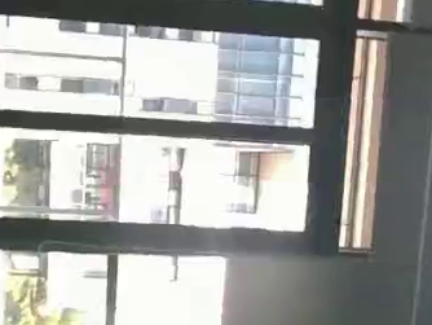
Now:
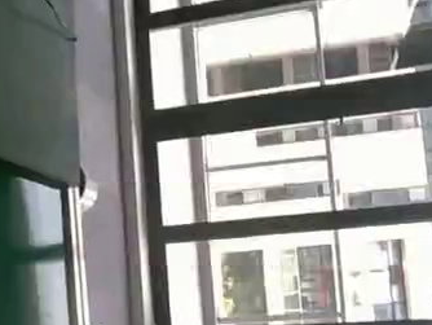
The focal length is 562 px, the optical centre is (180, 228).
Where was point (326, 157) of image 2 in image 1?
[121, 60]
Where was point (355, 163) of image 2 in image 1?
[152, 68]
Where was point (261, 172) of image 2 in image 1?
[56, 62]
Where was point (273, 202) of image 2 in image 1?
[66, 93]
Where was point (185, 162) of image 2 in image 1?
out of view
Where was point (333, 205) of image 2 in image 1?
[122, 108]
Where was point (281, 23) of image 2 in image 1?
out of view
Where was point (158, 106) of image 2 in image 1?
out of view
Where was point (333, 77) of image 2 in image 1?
out of view
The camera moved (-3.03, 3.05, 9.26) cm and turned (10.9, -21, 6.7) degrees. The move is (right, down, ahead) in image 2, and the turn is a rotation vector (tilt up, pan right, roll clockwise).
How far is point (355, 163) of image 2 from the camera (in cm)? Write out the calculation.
Same point in image 1: (152, 68)
Lens distortion: small
Corrected for the turn = (152, 68) rotated by (-10.9, 21, -6.7) degrees = (349, 167)
Disparity in x = 349 − 355 = -6 px, too small to triangulate
Depth by eye ≈ 245.8 cm
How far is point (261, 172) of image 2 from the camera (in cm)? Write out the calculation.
Same point in image 1: (56, 62)
Lens distortion: small
Corrected for the turn = (56, 62) rotated by (-10.9, 21, -6.7) degrees = (254, 179)
Disparity in x = 254 − 261 = -7 px, too small to triangulate
Depth by eye ≈ 261.5 cm
